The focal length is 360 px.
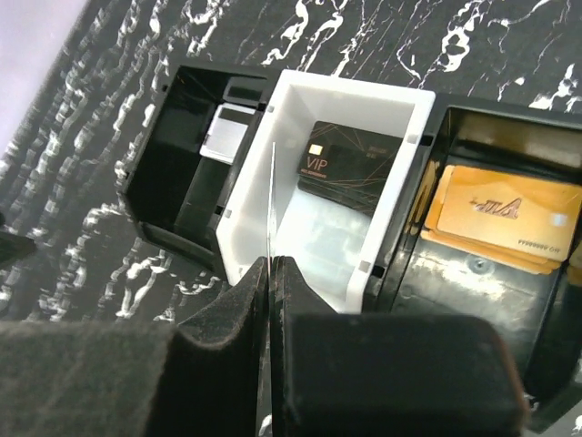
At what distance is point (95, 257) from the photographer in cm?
43.1

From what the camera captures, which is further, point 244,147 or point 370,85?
point 244,147

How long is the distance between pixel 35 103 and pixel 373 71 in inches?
20.69

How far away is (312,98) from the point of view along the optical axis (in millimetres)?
285

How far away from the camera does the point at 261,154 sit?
0.277 m

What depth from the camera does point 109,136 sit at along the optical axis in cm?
46.9

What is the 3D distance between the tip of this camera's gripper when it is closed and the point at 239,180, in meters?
0.140

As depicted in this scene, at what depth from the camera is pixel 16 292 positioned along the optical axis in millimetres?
476

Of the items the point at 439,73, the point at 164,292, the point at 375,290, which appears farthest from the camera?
the point at 164,292

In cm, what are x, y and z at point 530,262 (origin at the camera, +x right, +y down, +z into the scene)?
(16.9, 2.9, 25.1)

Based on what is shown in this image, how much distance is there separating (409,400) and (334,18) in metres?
0.411

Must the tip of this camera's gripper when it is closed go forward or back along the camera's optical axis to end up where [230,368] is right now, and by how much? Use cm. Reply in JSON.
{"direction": "back", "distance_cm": 9.7}

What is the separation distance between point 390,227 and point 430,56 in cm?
19.1

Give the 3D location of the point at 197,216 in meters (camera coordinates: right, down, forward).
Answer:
(-0.100, -0.006, 0.381)

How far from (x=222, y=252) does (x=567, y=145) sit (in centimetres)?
24.7

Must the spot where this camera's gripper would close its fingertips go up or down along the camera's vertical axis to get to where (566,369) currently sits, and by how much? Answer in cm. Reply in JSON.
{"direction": "down", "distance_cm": 6.5}

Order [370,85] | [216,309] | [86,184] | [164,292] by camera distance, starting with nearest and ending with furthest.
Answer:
[216,309], [370,85], [164,292], [86,184]

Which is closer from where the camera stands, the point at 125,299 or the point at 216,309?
the point at 216,309

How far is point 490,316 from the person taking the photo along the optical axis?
0.846 ft

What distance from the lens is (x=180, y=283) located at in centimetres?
37.4

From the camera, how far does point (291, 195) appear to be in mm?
339

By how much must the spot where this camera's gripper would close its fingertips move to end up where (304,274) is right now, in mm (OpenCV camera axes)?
(19, 30, 171)

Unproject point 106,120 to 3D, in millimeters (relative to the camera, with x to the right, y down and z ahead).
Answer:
(-249, -136, 478)

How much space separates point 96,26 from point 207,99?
312 millimetres

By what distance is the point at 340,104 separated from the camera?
0.277m

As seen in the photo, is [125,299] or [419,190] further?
[125,299]

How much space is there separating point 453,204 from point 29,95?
64.2 centimetres
